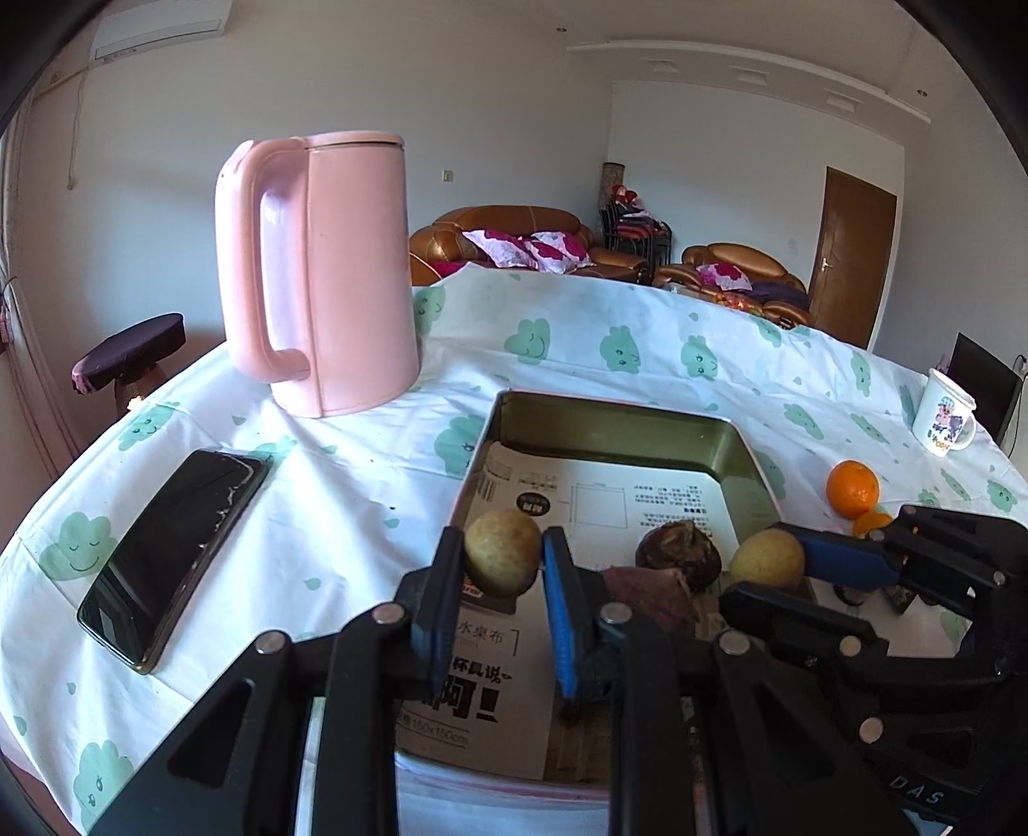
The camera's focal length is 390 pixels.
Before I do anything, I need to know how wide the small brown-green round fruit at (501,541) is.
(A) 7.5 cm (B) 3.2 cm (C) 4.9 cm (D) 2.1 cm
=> D
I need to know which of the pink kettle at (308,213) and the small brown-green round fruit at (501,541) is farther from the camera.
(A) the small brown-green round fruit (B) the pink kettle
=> B
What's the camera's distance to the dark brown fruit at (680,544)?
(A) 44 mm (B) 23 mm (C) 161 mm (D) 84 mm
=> C
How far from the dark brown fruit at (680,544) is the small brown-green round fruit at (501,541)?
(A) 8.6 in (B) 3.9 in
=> B
